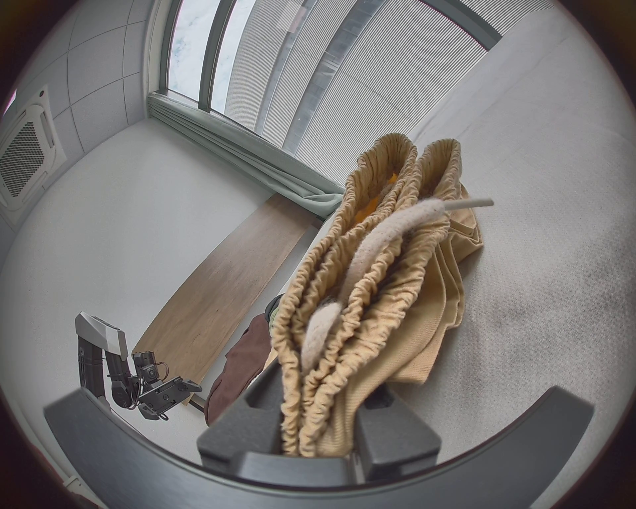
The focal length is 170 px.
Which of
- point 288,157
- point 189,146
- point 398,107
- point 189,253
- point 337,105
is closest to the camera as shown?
point 398,107

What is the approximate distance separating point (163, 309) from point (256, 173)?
1099 mm

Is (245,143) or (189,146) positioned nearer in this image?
(245,143)

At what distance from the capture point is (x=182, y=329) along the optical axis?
695 mm

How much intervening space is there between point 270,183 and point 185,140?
3.671 feet

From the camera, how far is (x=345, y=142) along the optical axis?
937 millimetres

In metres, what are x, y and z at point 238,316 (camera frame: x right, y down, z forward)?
(-0.422, 0.326, 0.838)

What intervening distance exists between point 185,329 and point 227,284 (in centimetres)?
33.3

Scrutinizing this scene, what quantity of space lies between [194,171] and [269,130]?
0.697m

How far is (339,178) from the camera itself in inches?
44.46

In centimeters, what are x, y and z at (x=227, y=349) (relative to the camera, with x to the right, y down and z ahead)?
(-45.5, 48.0, 74.6)

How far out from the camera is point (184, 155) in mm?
1161

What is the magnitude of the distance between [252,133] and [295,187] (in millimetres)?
566

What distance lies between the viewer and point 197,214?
1020 millimetres

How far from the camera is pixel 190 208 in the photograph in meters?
1.016

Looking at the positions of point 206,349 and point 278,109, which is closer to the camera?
point 206,349

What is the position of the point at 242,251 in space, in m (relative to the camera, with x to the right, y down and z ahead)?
(-0.460, -0.023, 1.015)

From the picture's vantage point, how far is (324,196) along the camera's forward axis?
113.6 cm

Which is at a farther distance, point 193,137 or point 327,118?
point 193,137

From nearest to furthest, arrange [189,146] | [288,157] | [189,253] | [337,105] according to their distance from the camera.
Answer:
[337,105] → [189,253] → [288,157] → [189,146]

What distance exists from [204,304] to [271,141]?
119.6cm

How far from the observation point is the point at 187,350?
661 mm

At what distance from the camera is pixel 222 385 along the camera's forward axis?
351 millimetres
